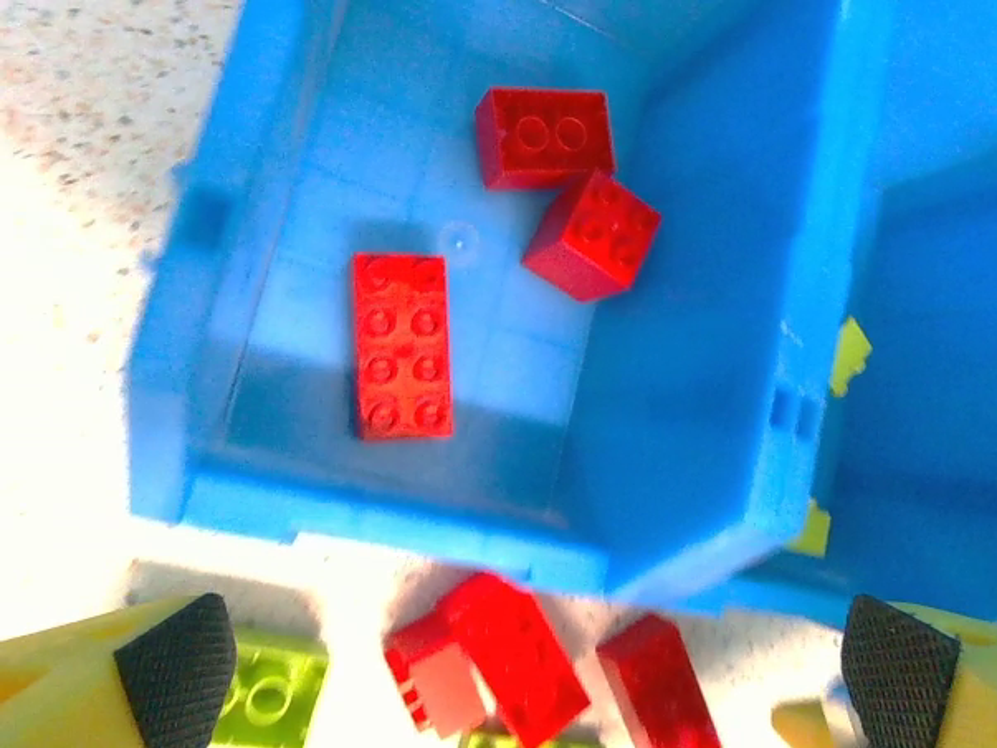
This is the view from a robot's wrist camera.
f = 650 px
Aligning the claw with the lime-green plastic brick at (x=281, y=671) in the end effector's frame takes three inches to the left and four inches down.
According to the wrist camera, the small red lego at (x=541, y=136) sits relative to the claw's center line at two inches up.
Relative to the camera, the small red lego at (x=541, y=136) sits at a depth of nine inches.
